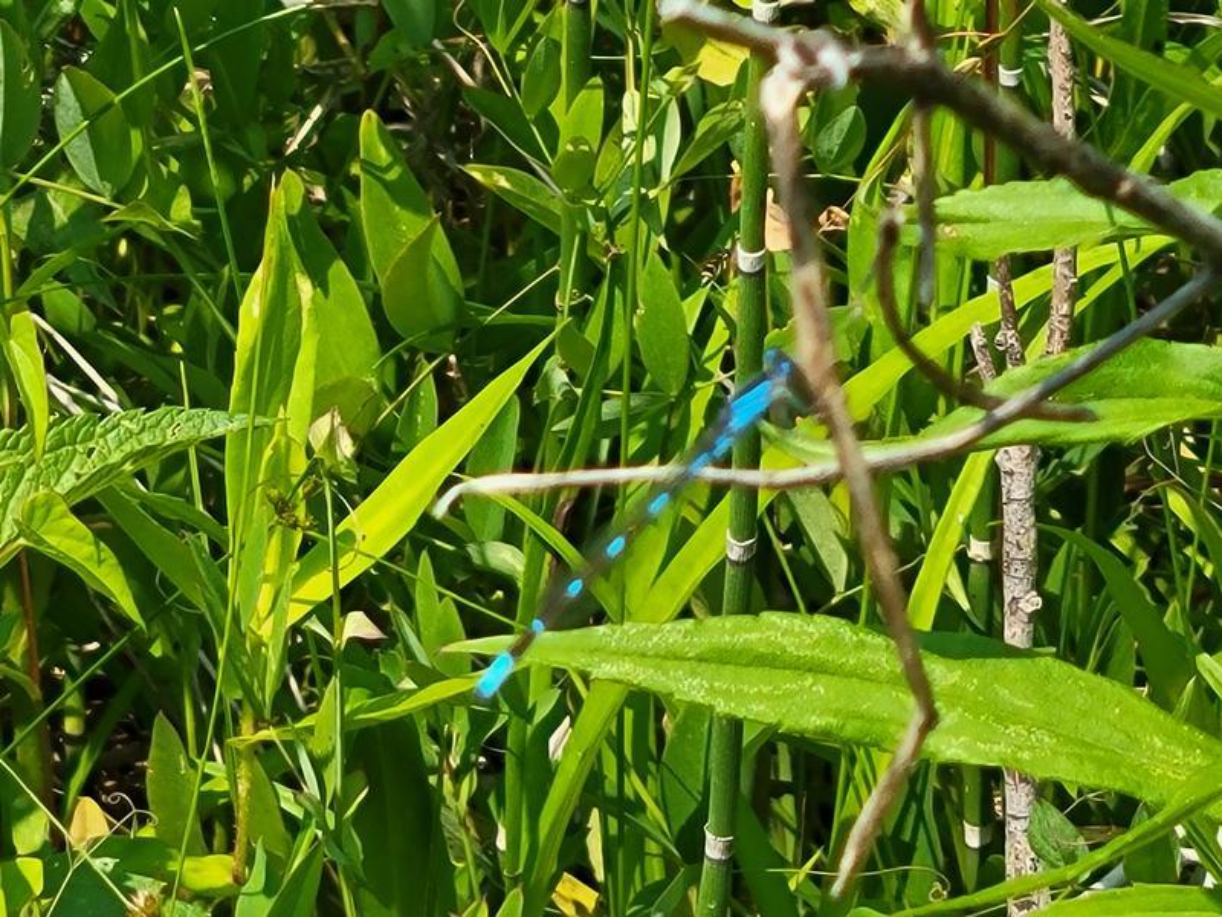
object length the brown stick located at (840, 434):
66 mm
